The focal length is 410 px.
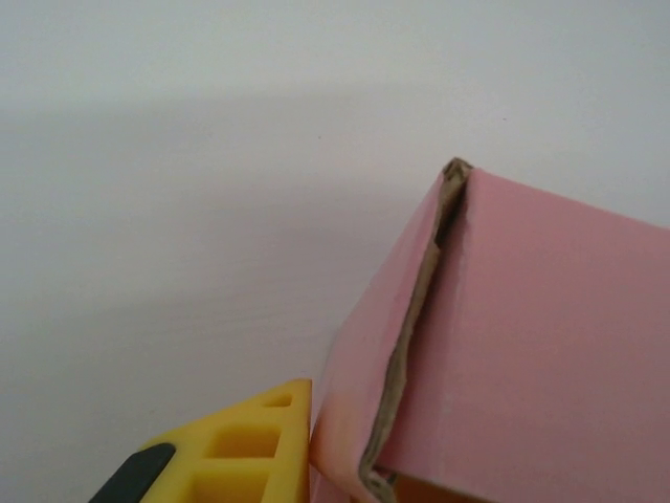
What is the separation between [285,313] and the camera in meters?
0.142

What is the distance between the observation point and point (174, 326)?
134mm

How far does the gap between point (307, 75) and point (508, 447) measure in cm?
18.1

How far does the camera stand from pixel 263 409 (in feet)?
0.251

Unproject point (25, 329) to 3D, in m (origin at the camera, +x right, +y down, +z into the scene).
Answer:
(-0.095, 0.024, 0.127)

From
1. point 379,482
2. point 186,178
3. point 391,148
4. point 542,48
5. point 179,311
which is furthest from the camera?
point 542,48

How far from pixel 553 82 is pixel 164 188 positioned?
0.202m

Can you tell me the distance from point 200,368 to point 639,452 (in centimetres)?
11.4

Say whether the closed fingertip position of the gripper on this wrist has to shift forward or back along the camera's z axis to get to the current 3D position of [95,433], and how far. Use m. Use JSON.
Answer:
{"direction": "forward", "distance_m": 0.025}

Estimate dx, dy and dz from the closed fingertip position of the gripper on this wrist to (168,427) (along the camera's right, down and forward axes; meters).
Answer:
(-0.051, 0.018, 0.029)

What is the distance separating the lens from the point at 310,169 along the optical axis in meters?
0.169

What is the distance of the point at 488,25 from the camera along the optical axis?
22.9cm

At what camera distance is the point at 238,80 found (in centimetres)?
18.3

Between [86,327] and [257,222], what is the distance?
6.6 cm

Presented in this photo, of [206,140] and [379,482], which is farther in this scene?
[206,140]

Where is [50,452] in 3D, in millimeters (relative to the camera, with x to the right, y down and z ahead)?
(-79, 56, 115)

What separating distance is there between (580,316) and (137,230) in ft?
0.455

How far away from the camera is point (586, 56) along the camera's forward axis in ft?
0.757

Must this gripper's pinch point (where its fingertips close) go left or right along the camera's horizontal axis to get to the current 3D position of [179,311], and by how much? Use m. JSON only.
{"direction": "left", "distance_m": 0.053}

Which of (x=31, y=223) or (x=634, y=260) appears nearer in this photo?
(x=634, y=260)

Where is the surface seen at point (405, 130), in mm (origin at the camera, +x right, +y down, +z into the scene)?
(34, -55, 186)

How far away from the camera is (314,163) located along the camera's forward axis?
6.70 inches

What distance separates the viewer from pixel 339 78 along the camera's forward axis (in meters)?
0.193

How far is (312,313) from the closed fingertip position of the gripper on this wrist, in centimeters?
5.2

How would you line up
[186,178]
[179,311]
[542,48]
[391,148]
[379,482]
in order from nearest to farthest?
1. [379,482]
2. [179,311]
3. [186,178]
4. [391,148]
5. [542,48]

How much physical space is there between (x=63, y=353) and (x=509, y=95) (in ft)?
0.724

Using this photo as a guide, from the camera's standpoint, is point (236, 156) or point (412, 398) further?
point (236, 156)
